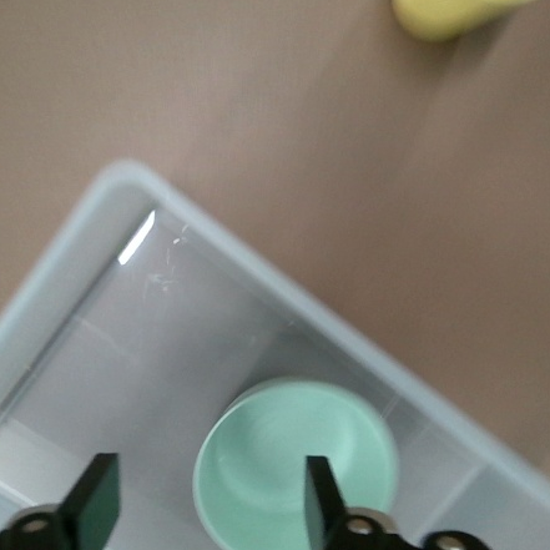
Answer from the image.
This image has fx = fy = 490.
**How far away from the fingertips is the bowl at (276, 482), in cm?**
19.6

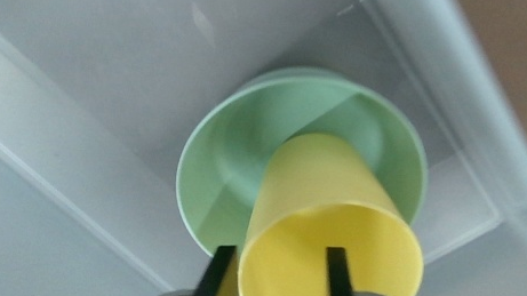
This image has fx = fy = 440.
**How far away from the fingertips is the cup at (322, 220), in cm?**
8.1

